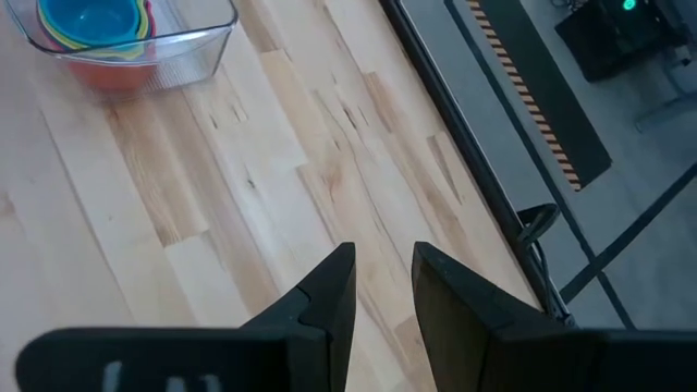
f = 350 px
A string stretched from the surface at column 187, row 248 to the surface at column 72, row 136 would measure 14.9 cm.
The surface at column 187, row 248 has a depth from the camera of 34.3 cm.
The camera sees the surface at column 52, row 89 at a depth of 33.3 cm.
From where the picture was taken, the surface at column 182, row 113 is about 37.7 cm away.
